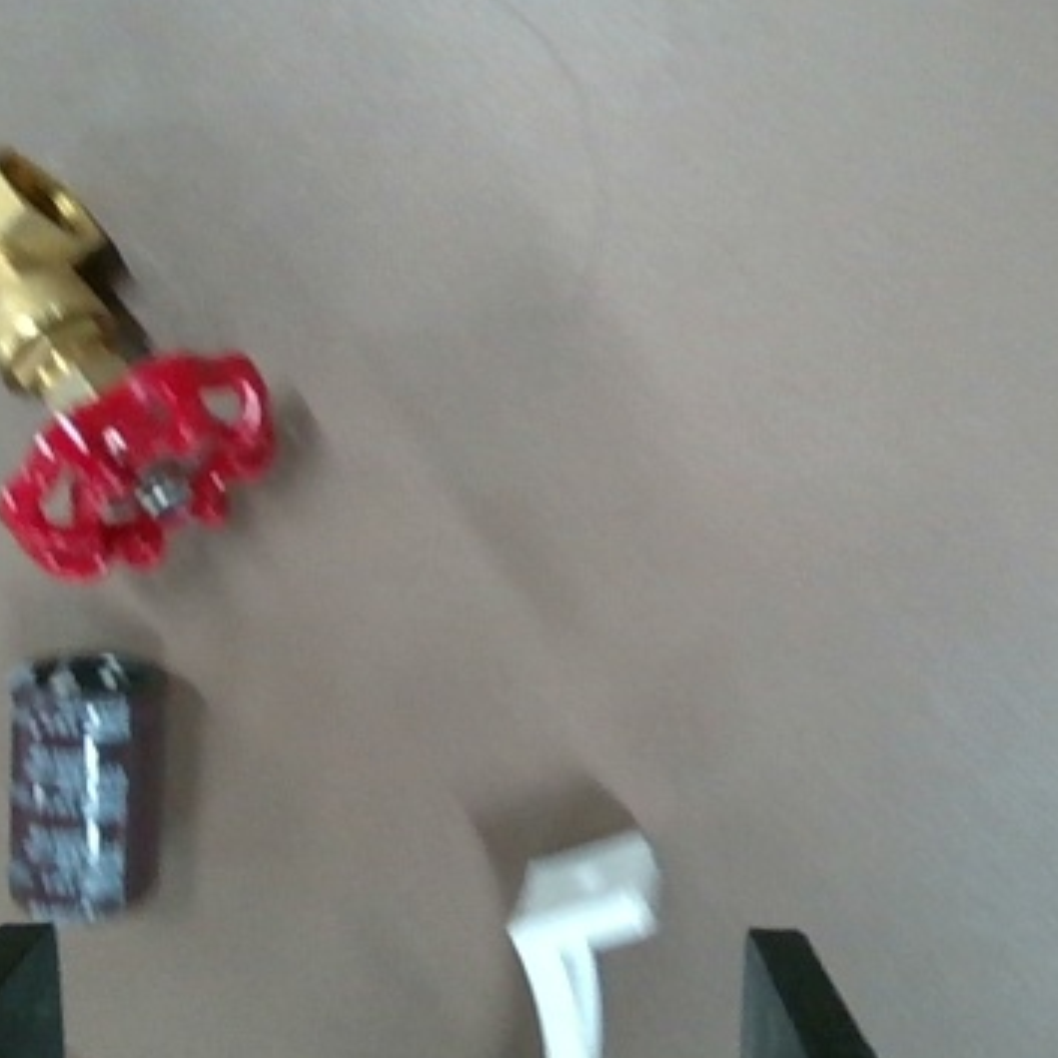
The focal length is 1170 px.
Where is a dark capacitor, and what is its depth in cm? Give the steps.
Location: (85, 780)
Endpoints: (83, 922), (88, 655)
Size in pixels = √((88 - 83)² + (922 - 655)²) = 267 px
Real size ≈ 5.1 cm
Distance from the camera = focal length × real size / size in pixels = 1170 × 5.1 / 267 = 22.3 cm
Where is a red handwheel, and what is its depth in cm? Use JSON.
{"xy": [121, 454], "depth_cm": 18.6}
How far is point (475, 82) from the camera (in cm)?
20.8
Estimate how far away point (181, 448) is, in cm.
19.0
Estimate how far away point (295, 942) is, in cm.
24.9
